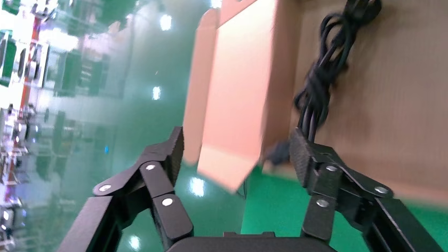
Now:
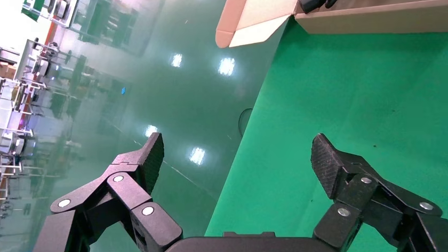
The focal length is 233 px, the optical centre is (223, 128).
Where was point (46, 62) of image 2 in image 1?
[24, 126]
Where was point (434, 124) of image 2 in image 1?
out of view
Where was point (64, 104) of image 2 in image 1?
[50, 164]
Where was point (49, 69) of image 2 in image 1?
[28, 132]
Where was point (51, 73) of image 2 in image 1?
[31, 135]
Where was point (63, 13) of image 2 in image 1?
[34, 74]
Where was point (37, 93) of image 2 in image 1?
[20, 159]
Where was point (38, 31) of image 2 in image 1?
[11, 97]
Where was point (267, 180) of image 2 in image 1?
out of view
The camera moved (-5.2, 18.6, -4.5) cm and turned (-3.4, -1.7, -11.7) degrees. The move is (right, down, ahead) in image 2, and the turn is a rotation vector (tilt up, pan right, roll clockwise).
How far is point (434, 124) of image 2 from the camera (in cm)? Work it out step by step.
Match in image 1: out of view, so can't triangulate
Estimated depth ~ 23.2 cm
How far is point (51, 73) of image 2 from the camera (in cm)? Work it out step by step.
Match in image 1: (31, 135)
Lens distortion: small
With the camera's turn undone = (31, 135) rotated by (3.4, 1.7, 11.7) degrees = (45, 84)
Parallax in y = 84 - 73 = 11 px
Pixels from centre = 84 - 128 = -44 px
Depth = (focal length * move down - pixels from centre * move ahead) / parallax = (233 * 18.6 - (-44) * (-4.5)) / 11 = (4333.8 - 198) / 11 = 4135.8 / 11 = 376.0 cm
